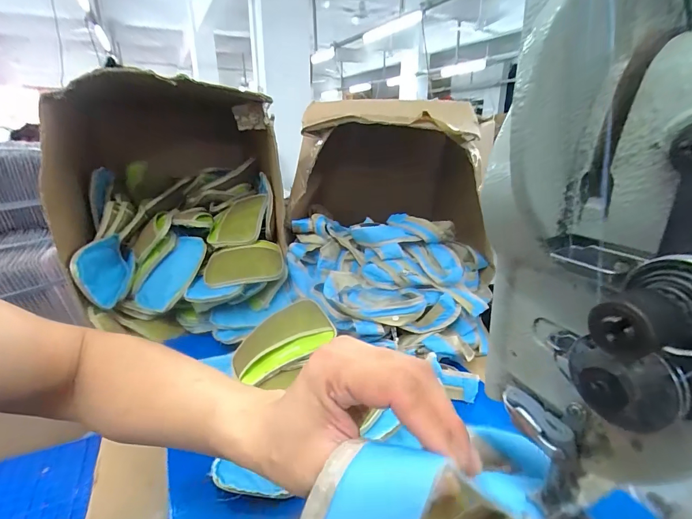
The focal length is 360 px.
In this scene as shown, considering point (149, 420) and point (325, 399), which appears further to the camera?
point (149, 420)

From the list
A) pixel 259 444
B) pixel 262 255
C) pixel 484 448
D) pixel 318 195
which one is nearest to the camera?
pixel 259 444

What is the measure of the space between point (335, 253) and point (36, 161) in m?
0.93

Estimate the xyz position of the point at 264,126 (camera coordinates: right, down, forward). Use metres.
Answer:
(-0.183, -0.301, 0.819)

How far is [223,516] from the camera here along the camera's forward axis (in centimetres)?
45.8

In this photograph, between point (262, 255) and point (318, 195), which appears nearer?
point (262, 255)

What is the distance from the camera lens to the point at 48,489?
2.842 ft

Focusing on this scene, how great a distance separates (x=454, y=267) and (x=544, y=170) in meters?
0.71

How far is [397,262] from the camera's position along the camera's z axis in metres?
0.83

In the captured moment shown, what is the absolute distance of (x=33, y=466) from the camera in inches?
35.24

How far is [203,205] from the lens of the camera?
1.03 meters

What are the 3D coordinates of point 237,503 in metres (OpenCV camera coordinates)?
(-0.140, 0.316, 0.469)

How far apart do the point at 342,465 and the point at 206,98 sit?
1.12 meters

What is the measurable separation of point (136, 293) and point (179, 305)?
100 mm

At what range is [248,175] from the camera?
3.571 feet

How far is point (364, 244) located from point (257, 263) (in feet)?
0.86

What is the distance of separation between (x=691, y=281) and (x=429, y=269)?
76.3 cm

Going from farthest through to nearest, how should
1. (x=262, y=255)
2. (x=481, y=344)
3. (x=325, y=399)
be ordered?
(x=262, y=255)
(x=481, y=344)
(x=325, y=399)

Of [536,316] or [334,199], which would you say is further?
[334,199]

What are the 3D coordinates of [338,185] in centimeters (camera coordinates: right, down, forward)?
(-3.1, -29.0, 143.2)

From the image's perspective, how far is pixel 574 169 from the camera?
113 millimetres

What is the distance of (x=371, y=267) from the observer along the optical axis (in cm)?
78.4

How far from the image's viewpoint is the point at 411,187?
1392mm
